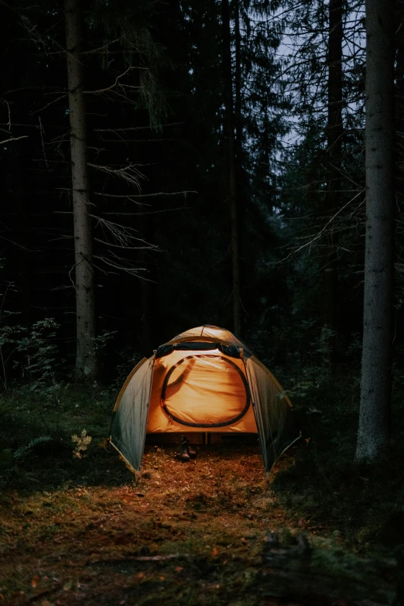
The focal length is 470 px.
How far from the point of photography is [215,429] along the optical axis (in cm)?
750

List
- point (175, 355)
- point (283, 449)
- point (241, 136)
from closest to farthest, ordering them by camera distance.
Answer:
1. point (283, 449)
2. point (175, 355)
3. point (241, 136)

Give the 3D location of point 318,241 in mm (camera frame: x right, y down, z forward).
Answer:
(2709, -1440, 10883)

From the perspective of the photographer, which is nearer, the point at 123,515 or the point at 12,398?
the point at 123,515

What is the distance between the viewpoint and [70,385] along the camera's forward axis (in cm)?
927

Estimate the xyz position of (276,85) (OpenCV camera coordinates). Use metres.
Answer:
(2.13, -6.21, 13.35)

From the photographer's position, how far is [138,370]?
6992 mm

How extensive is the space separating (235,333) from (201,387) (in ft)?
17.4

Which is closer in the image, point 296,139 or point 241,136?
point 296,139

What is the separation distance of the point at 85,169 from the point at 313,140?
488 centimetres

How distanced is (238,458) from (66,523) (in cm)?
301

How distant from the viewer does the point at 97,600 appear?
323cm

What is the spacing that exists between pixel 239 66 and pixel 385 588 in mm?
13794

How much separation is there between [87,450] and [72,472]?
652 mm

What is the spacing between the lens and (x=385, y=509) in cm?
443

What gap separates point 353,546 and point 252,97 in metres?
12.7

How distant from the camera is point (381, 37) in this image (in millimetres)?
5219

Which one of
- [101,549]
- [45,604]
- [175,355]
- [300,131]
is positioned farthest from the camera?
[300,131]

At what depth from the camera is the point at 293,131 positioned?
1043cm

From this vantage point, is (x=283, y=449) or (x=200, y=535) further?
(x=283, y=449)

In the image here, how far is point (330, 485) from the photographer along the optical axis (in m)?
5.05

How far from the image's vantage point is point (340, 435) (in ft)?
21.7

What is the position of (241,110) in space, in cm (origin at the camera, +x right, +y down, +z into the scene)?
(115, -565, 1373)
